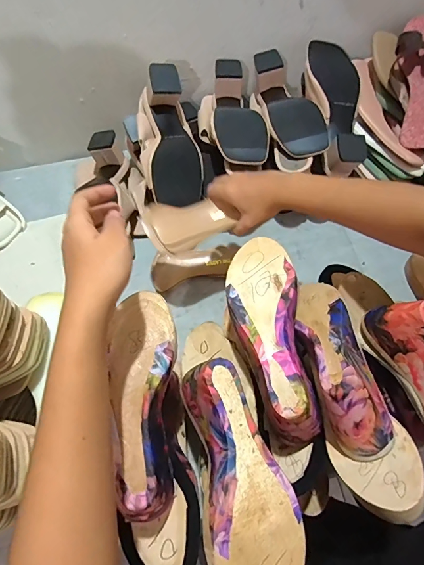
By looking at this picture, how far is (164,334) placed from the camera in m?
0.381

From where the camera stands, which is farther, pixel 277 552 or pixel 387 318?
pixel 387 318

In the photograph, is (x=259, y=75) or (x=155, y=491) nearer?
(x=155, y=491)

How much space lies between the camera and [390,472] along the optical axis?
1.097 ft

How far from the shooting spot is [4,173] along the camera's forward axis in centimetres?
74.9

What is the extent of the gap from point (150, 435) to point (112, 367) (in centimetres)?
7.5

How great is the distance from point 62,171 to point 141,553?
0.684 meters

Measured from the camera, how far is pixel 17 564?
211 millimetres

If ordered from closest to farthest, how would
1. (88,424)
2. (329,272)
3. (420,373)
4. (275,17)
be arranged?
1. (88,424)
2. (420,373)
3. (329,272)
4. (275,17)

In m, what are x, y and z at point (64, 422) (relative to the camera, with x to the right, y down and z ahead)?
(-0.096, 0.092, 0.241)

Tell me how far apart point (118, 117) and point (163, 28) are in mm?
176

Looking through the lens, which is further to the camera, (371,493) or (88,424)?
(371,493)

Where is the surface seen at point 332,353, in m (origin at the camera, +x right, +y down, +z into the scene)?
(0.125, 0.073, 0.373)

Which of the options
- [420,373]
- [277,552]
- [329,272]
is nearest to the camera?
[277,552]

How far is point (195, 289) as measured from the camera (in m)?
0.654

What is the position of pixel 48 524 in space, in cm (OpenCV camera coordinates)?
(-9.6, 14.3, 21.6)

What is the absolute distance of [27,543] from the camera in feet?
0.698

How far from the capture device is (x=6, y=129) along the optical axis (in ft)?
2.278

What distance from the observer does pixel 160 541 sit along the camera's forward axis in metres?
0.373

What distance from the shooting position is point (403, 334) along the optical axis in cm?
40.0

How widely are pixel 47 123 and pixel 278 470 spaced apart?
70.2 cm

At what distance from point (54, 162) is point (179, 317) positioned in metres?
0.422

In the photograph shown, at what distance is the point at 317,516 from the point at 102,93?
29.67 inches
